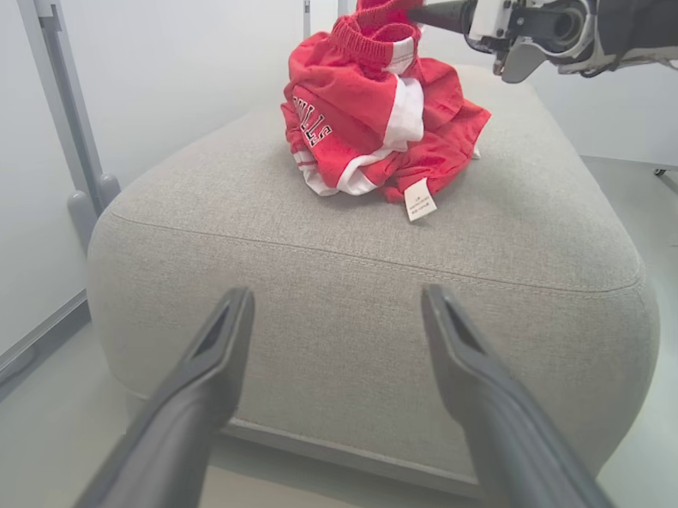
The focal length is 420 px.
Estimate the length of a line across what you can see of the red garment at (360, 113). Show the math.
Physical size ≈ 17.5 cm
Opposite edges: (292, 149), (450, 66)
Size in pixels = √((450 − 292)² + (149 − 66)²) = 178 px
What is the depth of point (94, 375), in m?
0.66
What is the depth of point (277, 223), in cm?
37.5
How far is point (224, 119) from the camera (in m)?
1.06
